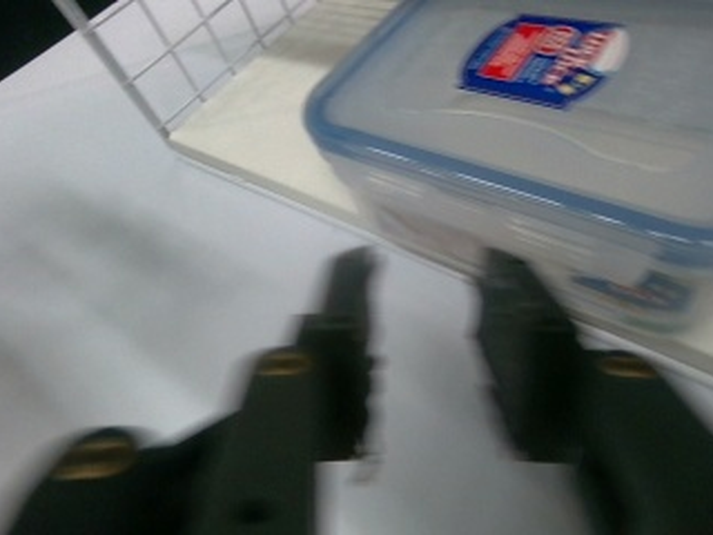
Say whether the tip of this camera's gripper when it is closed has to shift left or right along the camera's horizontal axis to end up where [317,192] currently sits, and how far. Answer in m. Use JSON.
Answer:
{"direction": "left", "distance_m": 0.029}

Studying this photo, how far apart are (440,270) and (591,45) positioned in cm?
8.5

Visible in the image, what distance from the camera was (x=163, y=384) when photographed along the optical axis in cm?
18.0

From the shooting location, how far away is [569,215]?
0.262 feet

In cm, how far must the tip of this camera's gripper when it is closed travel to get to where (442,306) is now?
5.8

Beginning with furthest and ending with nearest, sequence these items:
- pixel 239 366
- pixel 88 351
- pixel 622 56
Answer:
pixel 88 351
pixel 239 366
pixel 622 56

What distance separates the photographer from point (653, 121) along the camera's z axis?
0.346 feet

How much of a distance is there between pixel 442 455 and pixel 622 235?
0.09 metres

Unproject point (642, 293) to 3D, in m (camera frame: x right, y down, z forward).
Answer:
(0.052, 0.005, 0.085)

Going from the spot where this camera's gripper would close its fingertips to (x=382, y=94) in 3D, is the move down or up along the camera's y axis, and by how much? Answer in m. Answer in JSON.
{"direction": "up", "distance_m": 0.057}

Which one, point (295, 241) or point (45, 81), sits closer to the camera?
point (295, 241)

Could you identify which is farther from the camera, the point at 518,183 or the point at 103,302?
the point at 103,302

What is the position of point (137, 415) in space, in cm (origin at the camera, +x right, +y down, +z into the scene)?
(-7.8, 5.3, 17.5)

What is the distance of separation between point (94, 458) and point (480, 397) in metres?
0.11

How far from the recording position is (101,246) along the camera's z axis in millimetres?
237

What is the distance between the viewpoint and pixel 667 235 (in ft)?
0.24

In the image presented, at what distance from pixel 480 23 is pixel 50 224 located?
23.3cm

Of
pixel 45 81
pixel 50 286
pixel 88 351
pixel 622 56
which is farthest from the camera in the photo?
pixel 45 81

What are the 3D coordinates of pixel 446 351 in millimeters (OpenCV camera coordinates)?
(30, 27, 157)

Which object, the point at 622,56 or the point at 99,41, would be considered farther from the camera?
the point at 99,41

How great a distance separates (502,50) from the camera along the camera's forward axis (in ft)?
0.45

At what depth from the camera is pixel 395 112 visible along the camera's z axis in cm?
13.6

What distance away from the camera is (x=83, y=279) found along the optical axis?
226 millimetres

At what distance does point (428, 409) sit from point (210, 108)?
0.630 ft

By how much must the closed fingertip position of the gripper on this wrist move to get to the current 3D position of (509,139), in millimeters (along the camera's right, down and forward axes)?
(25, -39, 8)

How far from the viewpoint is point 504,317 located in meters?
0.08

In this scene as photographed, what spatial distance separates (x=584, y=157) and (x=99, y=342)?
19.2 centimetres
